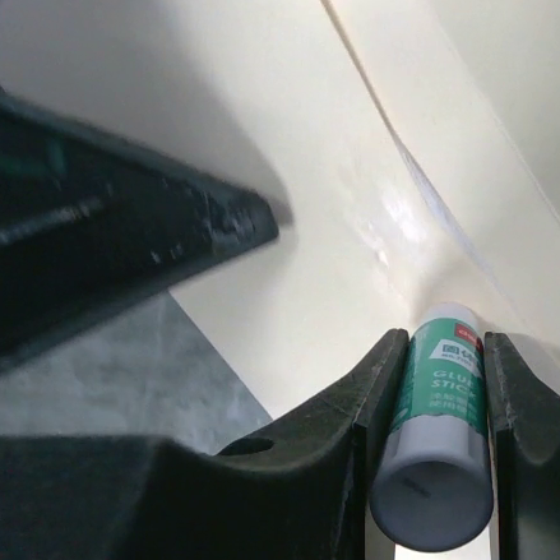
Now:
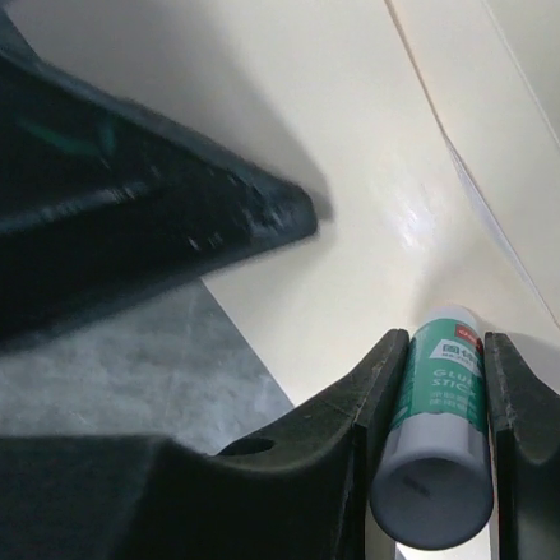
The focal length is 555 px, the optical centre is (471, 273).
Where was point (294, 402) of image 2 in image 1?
[272, 407]
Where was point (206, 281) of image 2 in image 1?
[172, 291]
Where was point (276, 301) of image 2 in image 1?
[241, 306]
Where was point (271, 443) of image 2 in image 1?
on the gripper
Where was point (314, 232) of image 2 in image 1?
[275, 237]
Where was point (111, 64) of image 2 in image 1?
[71, 78]
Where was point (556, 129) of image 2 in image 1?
[506, 122]
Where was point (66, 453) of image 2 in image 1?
on the gripper
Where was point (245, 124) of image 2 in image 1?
[202, 131]
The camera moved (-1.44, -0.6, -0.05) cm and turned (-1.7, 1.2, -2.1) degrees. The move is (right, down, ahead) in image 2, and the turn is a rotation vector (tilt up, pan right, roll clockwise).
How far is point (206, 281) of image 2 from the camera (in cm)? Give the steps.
Match in image 1: (172, 291)
Lens distortion: small
Corrected for the turn = (172, 291) rotated by (1.7, -1.2, 2.1) degrees = (157, 263)
Shift in x = 157 - 206 = -49 px
Pixels from centre = 157 - 471 = -314 px
Depth = (focal length × move right - pixels from centre × move ahead) / shift = (555 × (-1.44) - (-314) × (-0.05)) / (-49) = (-799.2 - 15.7) / (-49) = -814.9 / (-49) = 16.6 cm
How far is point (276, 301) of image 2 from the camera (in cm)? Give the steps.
Match in image 1: (241, 306)
Lens distortion: small
Corrected for the turn = (241, 306) rotated by (1.7, -1.2, 2.1) degrees = (227, 281)
Shift in x = 227 - 276 = -49 px
Pixels from centre = 227 - 471 = -244 px
Depth = (focal length × move right - pixels from centre × move ahead) / shift = (555 × (-1.44) - (-244) × (-0.05)) / (-49) = (-799.2 - 12.2) / (-49) = -811.4 / (-49) = 16.6 cm
